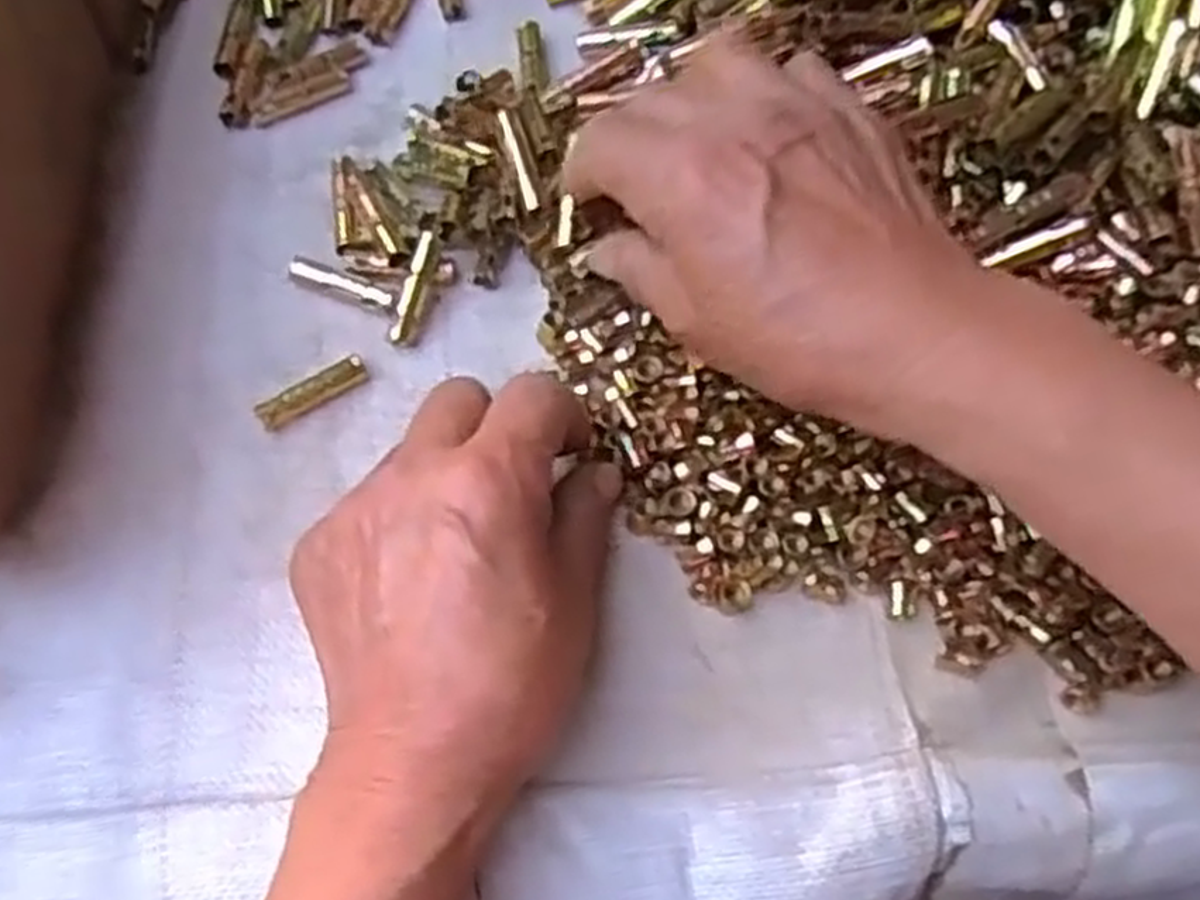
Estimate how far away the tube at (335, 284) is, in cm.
39.4
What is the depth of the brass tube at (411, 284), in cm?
38.5
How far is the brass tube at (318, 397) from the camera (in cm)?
37.8
